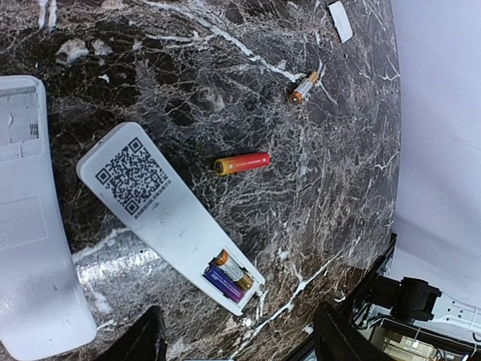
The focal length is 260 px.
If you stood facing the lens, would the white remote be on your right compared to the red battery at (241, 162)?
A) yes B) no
A
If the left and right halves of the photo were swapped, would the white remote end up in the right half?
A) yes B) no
A
